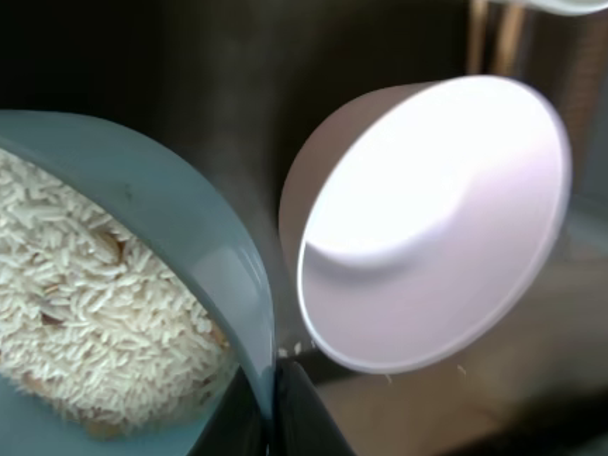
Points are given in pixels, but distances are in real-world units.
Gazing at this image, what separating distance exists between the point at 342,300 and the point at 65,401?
114 mm

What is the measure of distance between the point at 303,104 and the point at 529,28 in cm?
11.2

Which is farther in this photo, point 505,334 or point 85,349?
point 505,334

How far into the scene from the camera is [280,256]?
206 millimetres

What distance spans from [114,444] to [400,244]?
0.15m

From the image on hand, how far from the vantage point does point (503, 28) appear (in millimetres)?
203

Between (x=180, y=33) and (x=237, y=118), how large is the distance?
3.6 cm

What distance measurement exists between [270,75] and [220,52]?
0.069ft

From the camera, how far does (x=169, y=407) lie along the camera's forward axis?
0.14 meters

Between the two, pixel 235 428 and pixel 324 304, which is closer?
pixel 235 428

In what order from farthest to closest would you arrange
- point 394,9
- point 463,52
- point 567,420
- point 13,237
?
point 567,420, point 463,52, point 394,9, point 13,237

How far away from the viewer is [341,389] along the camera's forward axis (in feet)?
0.87

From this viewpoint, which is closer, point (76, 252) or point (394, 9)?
point (76, 252)

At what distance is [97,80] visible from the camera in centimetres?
14.3

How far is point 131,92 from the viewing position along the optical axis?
150mm

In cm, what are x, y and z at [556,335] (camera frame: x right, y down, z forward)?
(18.1, 7.7, 34.5)

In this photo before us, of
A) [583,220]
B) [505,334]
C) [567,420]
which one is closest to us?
[583,220]

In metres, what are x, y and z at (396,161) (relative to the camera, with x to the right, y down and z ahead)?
(0.040, -0.030, 0.206)

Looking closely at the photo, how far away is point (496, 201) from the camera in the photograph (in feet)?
0.69

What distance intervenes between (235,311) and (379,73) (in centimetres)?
13.9

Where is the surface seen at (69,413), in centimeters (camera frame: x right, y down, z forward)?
(-7.5, 6.0, 14.1)

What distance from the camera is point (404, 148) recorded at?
0.669 ft

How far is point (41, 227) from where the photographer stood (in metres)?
0.12
